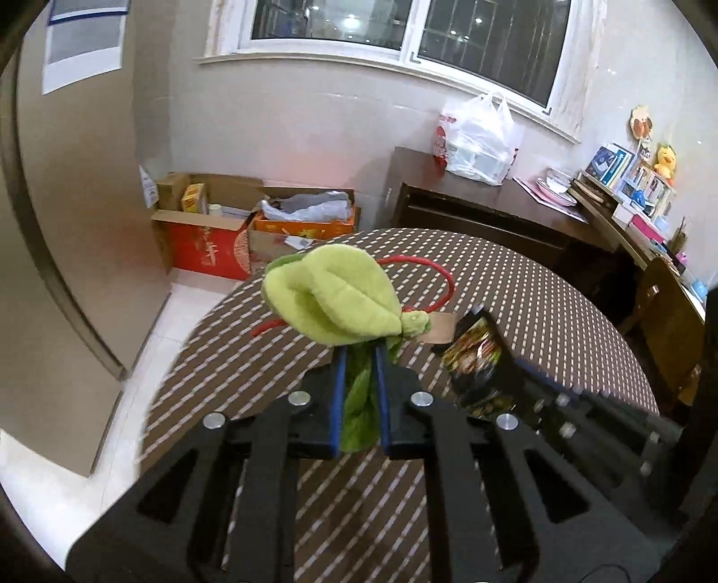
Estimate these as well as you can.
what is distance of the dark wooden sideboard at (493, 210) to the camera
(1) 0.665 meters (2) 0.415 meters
1
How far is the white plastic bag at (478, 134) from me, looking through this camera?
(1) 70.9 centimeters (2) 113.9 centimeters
1
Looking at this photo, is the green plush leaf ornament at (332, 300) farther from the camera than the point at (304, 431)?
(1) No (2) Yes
2
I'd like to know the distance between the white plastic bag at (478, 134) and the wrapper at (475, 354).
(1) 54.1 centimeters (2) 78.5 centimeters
2
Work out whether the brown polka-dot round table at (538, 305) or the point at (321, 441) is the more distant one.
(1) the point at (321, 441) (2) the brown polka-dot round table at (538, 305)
2
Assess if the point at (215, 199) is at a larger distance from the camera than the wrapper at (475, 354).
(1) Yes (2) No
1
